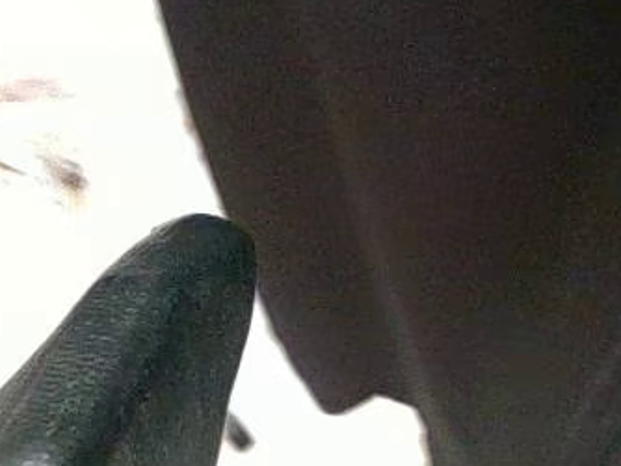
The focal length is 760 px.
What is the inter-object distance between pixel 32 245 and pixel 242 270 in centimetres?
97.9

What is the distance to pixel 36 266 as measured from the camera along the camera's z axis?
99.4cm

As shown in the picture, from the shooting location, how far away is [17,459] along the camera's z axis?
60mm

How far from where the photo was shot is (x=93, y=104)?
1130mm

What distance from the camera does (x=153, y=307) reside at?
0.074 meters

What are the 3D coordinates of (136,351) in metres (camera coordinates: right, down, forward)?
(-0.015, 0.010, 0.069)

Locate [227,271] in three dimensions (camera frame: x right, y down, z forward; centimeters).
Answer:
(-0.9, 0.4, 8.9)

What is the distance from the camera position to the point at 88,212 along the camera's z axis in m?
1.029

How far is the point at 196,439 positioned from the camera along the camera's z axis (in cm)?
7.7

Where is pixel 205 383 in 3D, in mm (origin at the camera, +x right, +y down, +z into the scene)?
(-10, 15, 80)

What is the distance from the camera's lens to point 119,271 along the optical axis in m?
0.079

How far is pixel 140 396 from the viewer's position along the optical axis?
66mm

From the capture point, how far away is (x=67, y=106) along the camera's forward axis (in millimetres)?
1136
